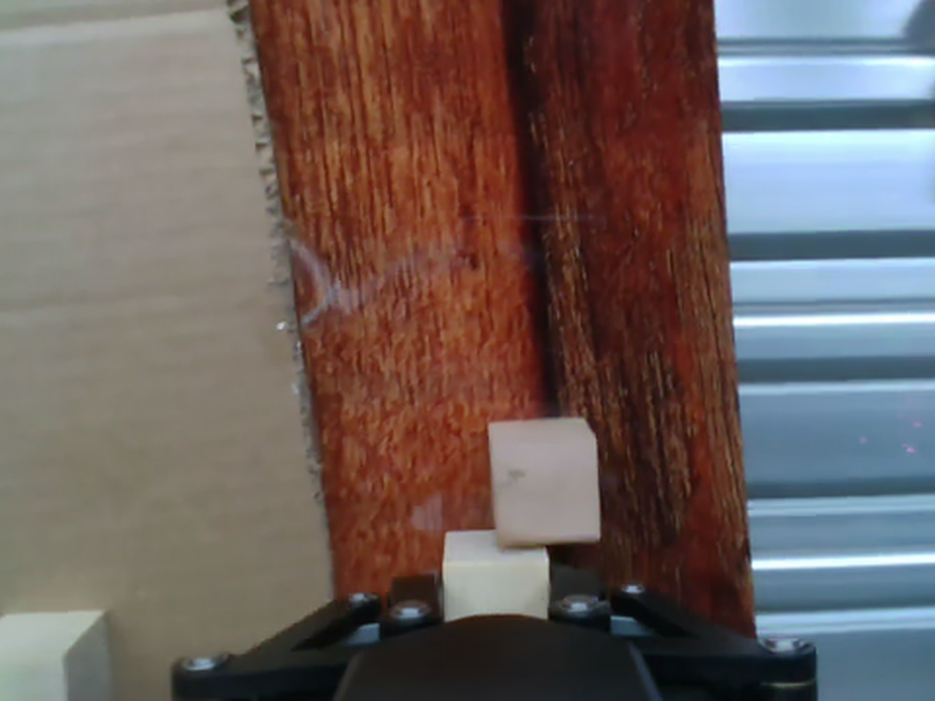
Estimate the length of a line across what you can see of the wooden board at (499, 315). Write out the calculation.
Real span ≈ 13.1 cm
Opposite edges: (303, 329), (726, 301)
Span in pixels = √((726 − 303)² + (329 − 301)²) = 424 px
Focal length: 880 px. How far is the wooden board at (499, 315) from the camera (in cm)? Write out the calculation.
Depth = focal length × real span ÷ span in pixels = 880 × 13.1 ÷ 424 = 27.2 cm
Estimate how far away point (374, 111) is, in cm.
26.1
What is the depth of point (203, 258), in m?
0.26
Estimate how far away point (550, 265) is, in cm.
26.9
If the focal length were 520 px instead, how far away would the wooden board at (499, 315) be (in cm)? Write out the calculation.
Depth = focal length × real span ÷ span in pixels = 520 × 13.1 ÷ 424 = 16.1 cm
